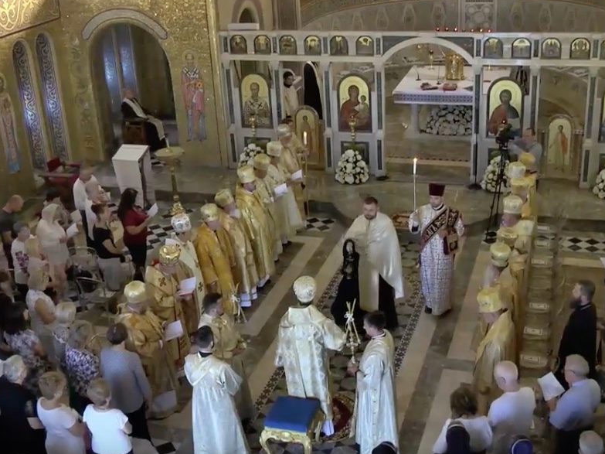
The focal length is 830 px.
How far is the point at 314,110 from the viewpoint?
14.3 meters

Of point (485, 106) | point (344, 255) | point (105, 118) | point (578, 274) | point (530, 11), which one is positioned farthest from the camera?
point (530, 11)

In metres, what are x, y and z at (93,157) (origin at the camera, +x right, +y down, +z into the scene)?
(-3.90, -1.30, 15.49)

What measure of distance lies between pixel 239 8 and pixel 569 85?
284 inches

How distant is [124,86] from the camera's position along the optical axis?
17718mm

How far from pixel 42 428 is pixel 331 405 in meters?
2.64

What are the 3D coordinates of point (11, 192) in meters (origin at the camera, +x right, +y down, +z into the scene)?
(-4.78, -0.57, 13.66)

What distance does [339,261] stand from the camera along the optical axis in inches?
448

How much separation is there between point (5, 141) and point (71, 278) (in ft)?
11.9

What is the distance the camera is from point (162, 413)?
27.4 ft

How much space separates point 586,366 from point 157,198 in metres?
9.26

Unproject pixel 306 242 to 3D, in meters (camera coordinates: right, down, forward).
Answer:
(0.06, 0.22, 12.08)

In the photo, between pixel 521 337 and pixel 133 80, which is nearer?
pixel 521 337

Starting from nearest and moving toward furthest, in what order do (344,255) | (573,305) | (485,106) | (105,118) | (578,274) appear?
(573,305)
(344,255)
(578,274)
(485,106)
(105,118)

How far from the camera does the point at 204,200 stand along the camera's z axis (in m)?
13.8

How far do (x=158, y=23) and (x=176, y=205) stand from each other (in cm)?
562

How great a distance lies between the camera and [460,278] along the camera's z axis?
1080 cm

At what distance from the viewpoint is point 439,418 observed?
318 inches

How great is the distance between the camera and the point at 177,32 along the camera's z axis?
46.7 feet

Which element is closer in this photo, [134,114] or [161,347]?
[161,347]

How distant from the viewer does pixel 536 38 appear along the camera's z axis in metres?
12.4

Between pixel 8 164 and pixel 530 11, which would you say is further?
pixel 530 11

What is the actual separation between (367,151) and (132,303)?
7.23m
